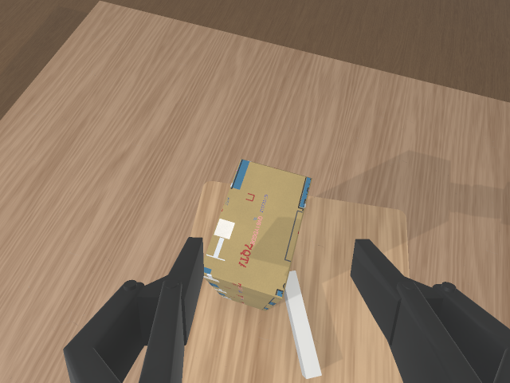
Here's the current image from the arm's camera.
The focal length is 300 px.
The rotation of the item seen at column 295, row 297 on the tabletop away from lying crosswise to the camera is 79 deg.
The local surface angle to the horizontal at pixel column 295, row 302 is 0 deg.
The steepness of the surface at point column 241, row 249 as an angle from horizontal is 0 deg.
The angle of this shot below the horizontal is 66 deg.
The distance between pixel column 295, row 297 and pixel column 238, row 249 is 0.17 m.
